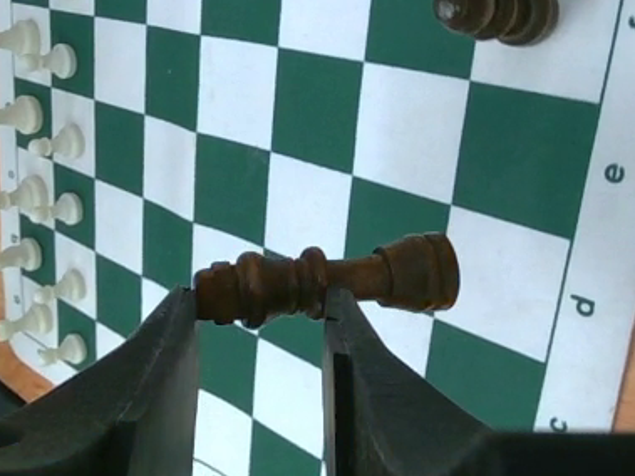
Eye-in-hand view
[request] Find the distance between the spot at pixel column 227, row 352 and the camera. Tell me briefly.
[reply] Looks like 29.7 cm.
[request] Find the distance between the board @ column 310, row 101 and the camera. Tell me briefly.
[reply] Looks like 24.2 cm.
[request] Find the distance between the spot at pixel column 339, row 285 and the camera. Tell me briefly.
[reply] Looks like 14.9 cm.
[request] Find the distance between the spot at pixel column 480, row 475 and the camera. Tell me briefly.
[reply] Looks like 3.6 cm.
[request] Find the distance between the spot at pixel column 314, row 74 and the camera. Tell me briefly.
[reply] Looks like 23.8 cm.
[request] Find the distance between the spot at pixel column 2, row 2 and the camera. Tell me briefly.
[reply] Looks like 35.8 cm.
[request] Say the depth of the spot at pixel column 290, row 248. Tell me briefly.
[reply] 26.2 cm, roughly.
[request] How far off is the spot at pixel column 151, row 367 from whoever took this picture? Tell me briefly.
[reply] Maybe 9.7 cm.
